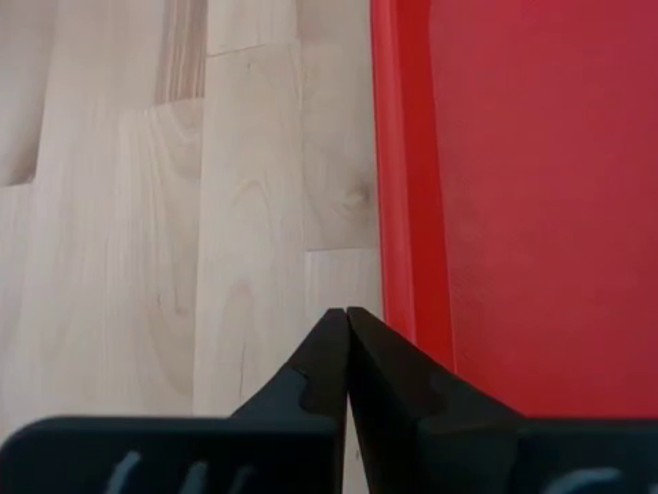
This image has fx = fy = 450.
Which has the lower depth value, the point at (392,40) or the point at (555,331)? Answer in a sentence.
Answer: Measured from the camera, the closer of the point at (392,40) and the point at (555,331) is the point at (555,331).
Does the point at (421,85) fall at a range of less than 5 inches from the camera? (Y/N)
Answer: N.
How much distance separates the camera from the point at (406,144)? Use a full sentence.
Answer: The camera's distance to the point at (406,144) comes out to 6.0 inches.
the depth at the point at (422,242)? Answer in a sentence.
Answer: The point at (422,242) has a depth from the camera of 5.8 inches.
